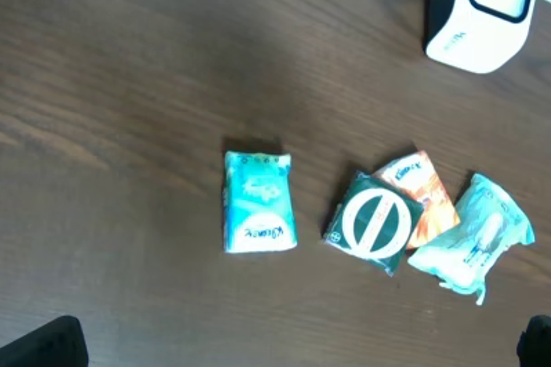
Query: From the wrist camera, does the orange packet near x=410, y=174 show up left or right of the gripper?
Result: Right.
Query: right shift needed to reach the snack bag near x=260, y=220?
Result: No.
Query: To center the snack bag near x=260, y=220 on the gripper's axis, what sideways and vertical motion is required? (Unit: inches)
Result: 1.1 in left, 3.8 in down.
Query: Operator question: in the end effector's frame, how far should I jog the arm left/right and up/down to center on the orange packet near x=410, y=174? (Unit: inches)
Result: 3.8 in right, 3.6 in down.
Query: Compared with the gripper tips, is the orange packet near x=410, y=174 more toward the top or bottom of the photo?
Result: Top.
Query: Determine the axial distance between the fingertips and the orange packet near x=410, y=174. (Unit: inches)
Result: 11.1 in.
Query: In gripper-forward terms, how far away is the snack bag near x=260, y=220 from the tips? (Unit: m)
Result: 0.214 m.
